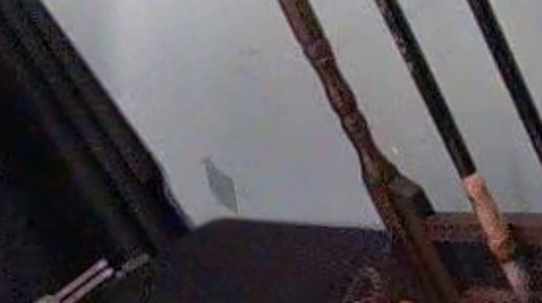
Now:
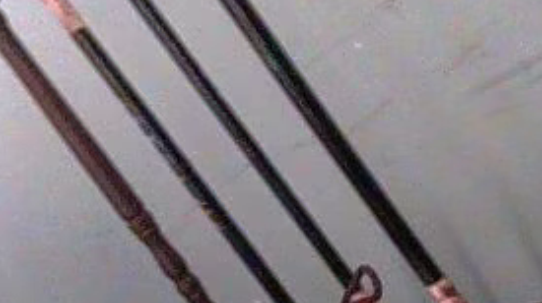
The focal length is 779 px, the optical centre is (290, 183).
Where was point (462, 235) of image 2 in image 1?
out of view
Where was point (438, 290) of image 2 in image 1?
out of view
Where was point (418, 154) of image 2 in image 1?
out of view
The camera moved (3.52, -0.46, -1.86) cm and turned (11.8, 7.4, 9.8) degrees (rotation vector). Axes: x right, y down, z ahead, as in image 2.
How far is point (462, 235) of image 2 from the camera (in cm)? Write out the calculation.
Match in image 1: out of view, so can't triangulate
Depth ≈ 44.7 cm
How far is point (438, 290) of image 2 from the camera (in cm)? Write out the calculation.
Match in image 1: out of view, so can't triangulate
Depth ≈ 28.4 cm
